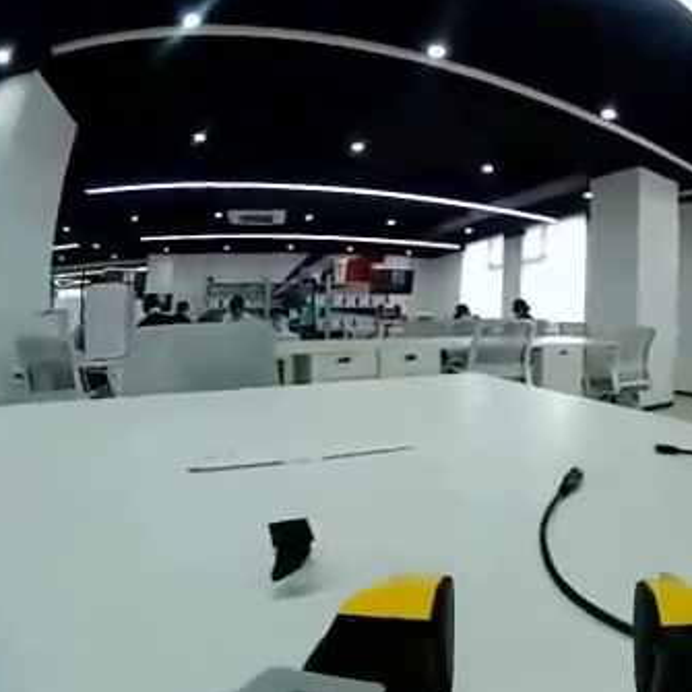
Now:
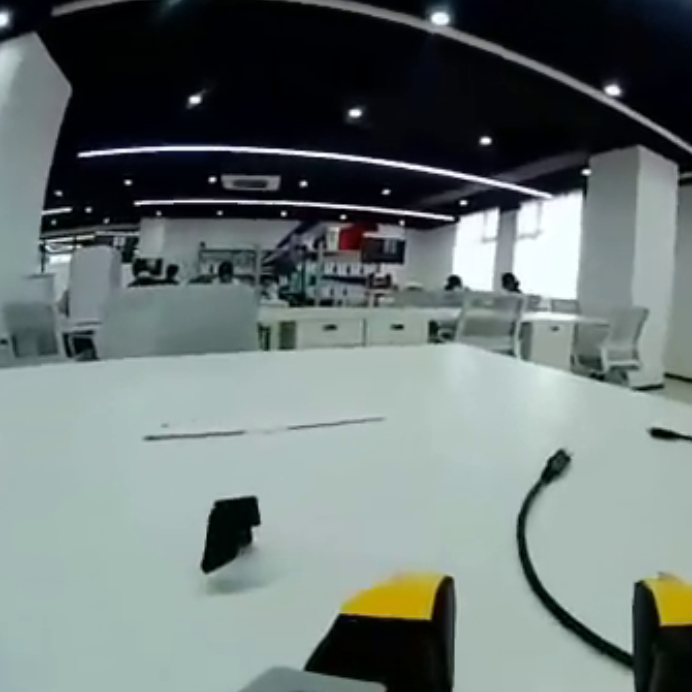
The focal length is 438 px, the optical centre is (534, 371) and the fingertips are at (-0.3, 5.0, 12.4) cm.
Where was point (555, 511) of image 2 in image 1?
[573, 520]
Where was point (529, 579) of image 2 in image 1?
[552, 576]
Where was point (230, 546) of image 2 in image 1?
[295, 558]
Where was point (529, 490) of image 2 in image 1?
[548, 503]
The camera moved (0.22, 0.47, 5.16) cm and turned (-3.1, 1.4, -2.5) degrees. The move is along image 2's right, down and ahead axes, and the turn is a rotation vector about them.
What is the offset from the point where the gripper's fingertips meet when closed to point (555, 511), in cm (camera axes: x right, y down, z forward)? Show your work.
Same point in image 1: (573, 520)
Lens distortion: too large to triangulate
Estimated depth ~ 30.8 cm
Right of the camera ~ 1.5 cm
Down from the camera ~ 10.2 cm
Offset = (right, down, depth) - fingertips = (1.5, 10.2, 30.8) - (-0.3, 5.0, 12.4) = (1.8, 5.2, 18.4) cm
Would closing now pinch that exact spot? no
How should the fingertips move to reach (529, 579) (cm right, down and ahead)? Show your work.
Same point in image 1: (552, 576)
Lens distortion: noticeable, but triangulation still works here
Corrected for the turn = (552, 576) rotated by (3.1, -1.4, 2.5) degrees = (533, 548)
Parallax in y = 548 - 579 = -31 px
Pixels from centre = 548 - 371 = 177 px
Depth = (focal length * move down - pixels from centre * move ahead) / parallax = (438 * 0.47 - 177 * 5.16) / (-31) = (205.86 - 913.32) / (-31) = -707.46 / (-31) = 22.8 cm
Right of the camera ~ -0.3 cm
Down from the camera ~ 11.8 cm
Offset = (right, down, depth) - fingertips = (-0.3, 11.8, 22.8) - (-0.3, 5.0, 12.4) = (0.0, 6.8, 10.4) cm
Would closing now pinch that exact spot? no
